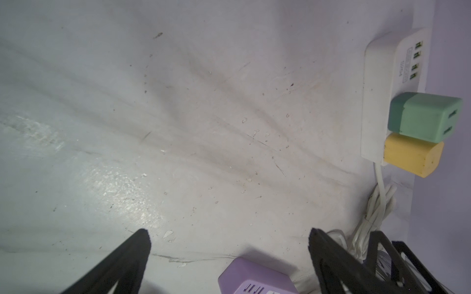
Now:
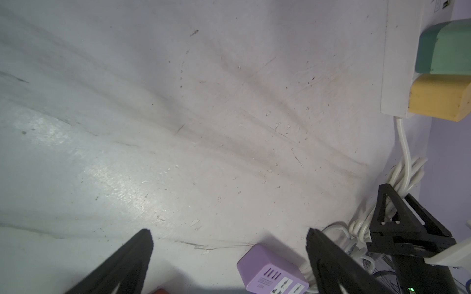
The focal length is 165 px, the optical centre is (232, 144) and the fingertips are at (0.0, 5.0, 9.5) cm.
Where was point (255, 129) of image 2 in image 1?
[231, 137]
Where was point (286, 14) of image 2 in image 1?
[259, 18]
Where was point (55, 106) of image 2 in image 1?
[4, 111]
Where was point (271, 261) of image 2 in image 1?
[254, 274]
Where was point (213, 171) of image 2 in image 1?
[186, 181]
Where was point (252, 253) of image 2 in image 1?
[233, 267]
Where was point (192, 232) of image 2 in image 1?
[166, 244]
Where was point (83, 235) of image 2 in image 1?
[41, 249]
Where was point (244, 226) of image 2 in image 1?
[223, 237]
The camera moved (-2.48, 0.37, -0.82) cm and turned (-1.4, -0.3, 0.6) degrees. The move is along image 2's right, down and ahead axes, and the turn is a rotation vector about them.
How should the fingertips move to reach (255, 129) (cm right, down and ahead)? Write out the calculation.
In image 1: (231, 137)
Lens distortion: small
Without the rotation = (231, 137) rotated by (1.4, 0.3, -0.6) degrees = (232, 133)
Shift in x = 232 - 255 = -23 px
Pixels from centre = 232 - 232 = 0 px
Depth = (focal length * move right - pixels from centre * move ahead) / shift = (165 * (-2.48) - 0 * (-0.82)) / (-23) = (-409.2 - 0) / (-23) = -409.2 / (-23) = 17.8 cm
Right of the camera = (x - centre x) * depth / focal length = (255 - 232) * 17.8 / 165 = 2.5 cm
Down from the camera = (y - centre y) * depth / focal length = (129 - 144) * 17.8 / 165 = -1.6 cm
Offset = (right, down, depth) - fingertips = (2.5, -1.6, 17.8) - (0.0, 5.0, 9.5) = (2.5, -6.6, 8.3) cm
Between the fingers? no
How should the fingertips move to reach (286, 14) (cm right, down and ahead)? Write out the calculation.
In image 1: (259, 18)
Lens distortion: small
Without the rotation = (259, 18) rotated by (1.4, 0.3, -0.6) degrees = (259, 11)
Shift in x = 259 - 286 = -27 px
Pixels from centre = 259 - 232 = 27 px
Depth = (focal length * move right - pixels from centre * move ahead) / shift = (165 * (-2.48) - 27 * (-0.82)) / (-27) = (-409.2 - (-22.14)) / (-27) = -387.06 / (-27) = 14.3 cm
Right of the camera: about 4.7 cm
Down from the camera: about -10.6 cm
Offset = (right, down, depth) - fingertips = (4.7, -10.6, 14.3) - (0.0, 5.0, 9.5) = (4.7, -15.6, 4.8) cm
Between the fingers? no
